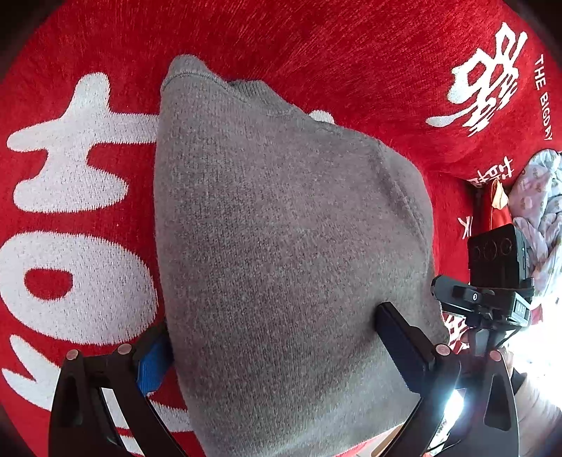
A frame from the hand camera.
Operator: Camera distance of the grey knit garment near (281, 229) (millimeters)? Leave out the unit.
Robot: 98
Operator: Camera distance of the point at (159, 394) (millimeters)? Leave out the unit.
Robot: 98
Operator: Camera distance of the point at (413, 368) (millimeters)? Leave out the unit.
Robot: 64
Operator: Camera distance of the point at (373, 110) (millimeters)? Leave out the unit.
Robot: 160
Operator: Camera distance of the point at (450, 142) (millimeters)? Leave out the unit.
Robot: 197
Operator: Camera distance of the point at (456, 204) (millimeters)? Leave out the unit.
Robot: 343
